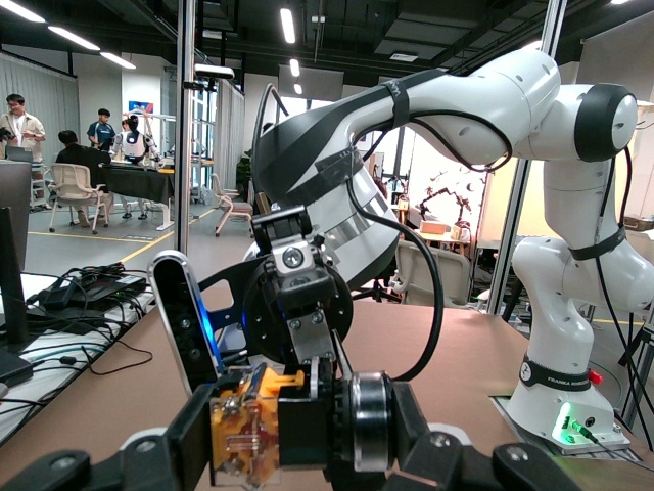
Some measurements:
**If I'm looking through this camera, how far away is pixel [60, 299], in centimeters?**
About 109.4 cm

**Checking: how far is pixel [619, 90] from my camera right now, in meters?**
About 0.513 m

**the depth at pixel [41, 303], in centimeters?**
About 108.6 cm

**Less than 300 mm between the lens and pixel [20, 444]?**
No

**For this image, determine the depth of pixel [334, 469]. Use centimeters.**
About 15.2 cm

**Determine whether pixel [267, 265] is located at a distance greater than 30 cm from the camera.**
No

